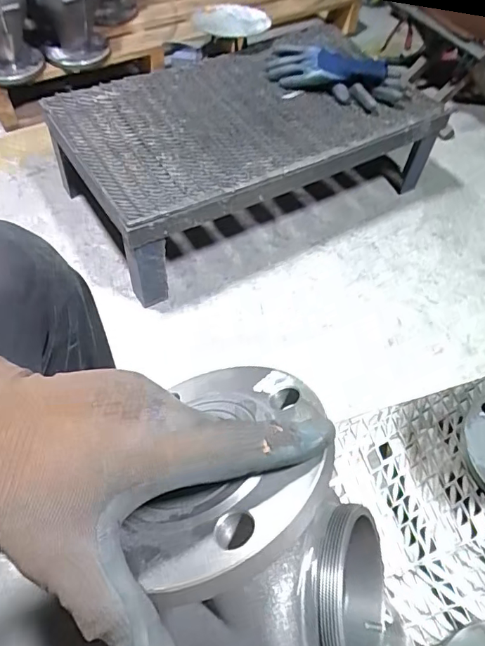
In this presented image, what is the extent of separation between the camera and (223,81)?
1.017 m

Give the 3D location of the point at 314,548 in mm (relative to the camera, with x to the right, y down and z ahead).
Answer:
(43, 136, 292)

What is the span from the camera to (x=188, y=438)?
0.705 ft

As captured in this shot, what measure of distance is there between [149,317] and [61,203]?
1.150 ft

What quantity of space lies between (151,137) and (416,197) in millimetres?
617

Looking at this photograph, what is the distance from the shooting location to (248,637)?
0.883 ft

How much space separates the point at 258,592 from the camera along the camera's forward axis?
0.879 ft

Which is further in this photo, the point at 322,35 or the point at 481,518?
the point at 322,35

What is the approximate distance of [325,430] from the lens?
0.244 m

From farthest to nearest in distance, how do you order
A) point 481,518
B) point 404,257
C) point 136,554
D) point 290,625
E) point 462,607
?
1. point 404,257
2. point 481,518
3. point 462,607
4. point 290,625
5. point 136,554

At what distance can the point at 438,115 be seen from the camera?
967 millimetres

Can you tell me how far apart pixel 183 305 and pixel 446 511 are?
1.835 ft

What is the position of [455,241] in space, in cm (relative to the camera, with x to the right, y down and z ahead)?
(46.2, -17.8, 105.2)

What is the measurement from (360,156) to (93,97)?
0.518 metres

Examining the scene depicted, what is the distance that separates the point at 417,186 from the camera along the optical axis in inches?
44.34

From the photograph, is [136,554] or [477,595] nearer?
[136,554]

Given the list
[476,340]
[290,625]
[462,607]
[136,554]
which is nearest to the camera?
[136,554]

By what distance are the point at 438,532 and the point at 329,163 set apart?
630mm

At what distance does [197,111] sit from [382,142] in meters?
0.359

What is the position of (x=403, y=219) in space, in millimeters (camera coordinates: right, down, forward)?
(355, -229, 1072)

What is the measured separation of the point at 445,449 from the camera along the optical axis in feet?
1.892

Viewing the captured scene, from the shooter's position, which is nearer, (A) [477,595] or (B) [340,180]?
(A) [477,595]

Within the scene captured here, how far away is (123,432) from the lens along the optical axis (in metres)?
0.207
